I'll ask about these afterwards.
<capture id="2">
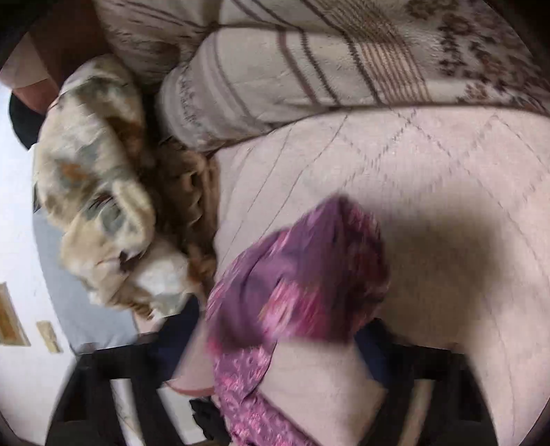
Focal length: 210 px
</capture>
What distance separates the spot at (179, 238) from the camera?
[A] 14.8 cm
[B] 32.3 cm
B

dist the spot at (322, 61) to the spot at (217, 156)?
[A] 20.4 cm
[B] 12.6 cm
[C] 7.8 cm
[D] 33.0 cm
A

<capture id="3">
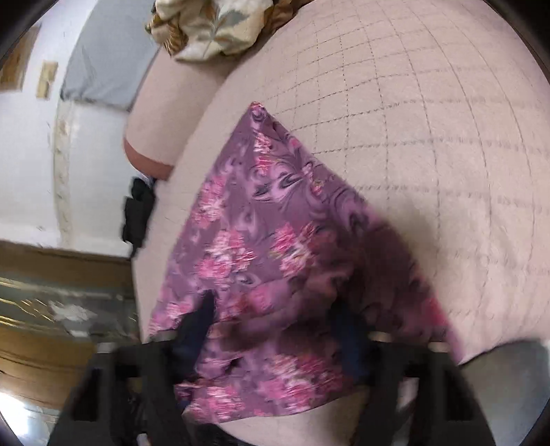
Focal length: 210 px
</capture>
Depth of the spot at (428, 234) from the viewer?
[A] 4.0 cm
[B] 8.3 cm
B

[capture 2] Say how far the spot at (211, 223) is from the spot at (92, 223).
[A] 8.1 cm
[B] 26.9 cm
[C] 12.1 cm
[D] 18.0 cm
D

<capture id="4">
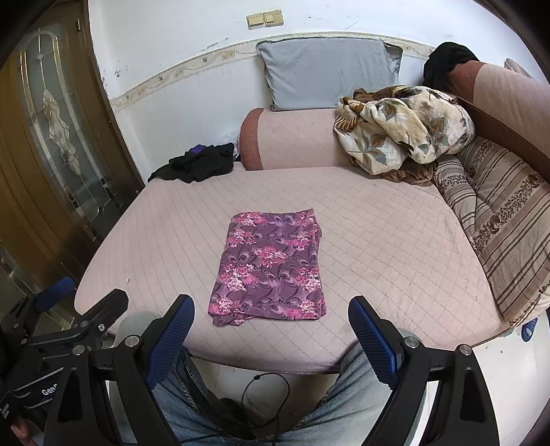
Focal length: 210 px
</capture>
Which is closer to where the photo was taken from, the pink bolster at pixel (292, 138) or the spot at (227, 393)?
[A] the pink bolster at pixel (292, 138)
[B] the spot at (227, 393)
B

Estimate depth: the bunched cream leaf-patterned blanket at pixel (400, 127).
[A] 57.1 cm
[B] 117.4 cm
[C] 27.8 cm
A

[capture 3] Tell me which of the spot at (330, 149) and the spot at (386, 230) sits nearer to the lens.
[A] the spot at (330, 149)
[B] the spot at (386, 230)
B

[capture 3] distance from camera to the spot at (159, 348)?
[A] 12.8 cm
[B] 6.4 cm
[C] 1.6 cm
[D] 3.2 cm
B

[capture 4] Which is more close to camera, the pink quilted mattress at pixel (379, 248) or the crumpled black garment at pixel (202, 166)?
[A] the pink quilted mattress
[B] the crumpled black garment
A

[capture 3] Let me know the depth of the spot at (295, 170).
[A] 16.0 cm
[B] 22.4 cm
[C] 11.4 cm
A

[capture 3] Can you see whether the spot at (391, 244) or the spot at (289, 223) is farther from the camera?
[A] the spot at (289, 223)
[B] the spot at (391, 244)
A

